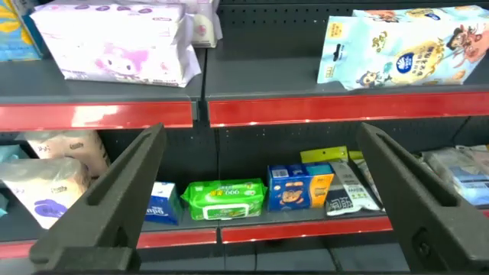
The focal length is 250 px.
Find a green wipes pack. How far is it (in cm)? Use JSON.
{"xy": [223, 199], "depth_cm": 59.6}
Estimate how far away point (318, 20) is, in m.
0.581
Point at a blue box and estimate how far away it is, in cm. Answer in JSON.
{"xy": [163, 211], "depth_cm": 57.3}
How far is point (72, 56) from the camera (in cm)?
36.2
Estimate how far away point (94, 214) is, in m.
0.076
